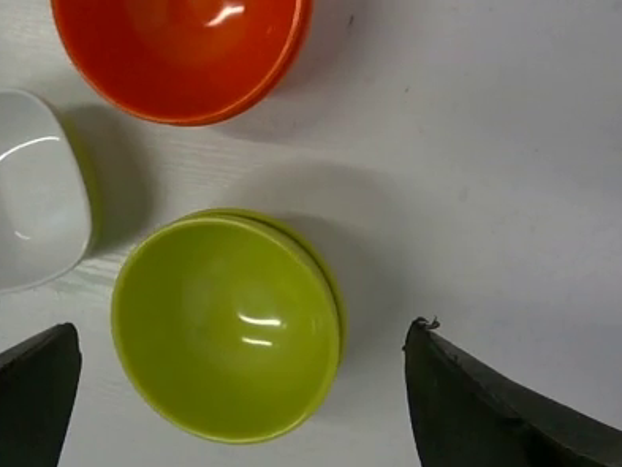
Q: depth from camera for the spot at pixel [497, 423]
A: 9.0 cm
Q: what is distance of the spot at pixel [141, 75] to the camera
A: 28.6 cm
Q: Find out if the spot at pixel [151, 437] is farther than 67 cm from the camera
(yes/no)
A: No
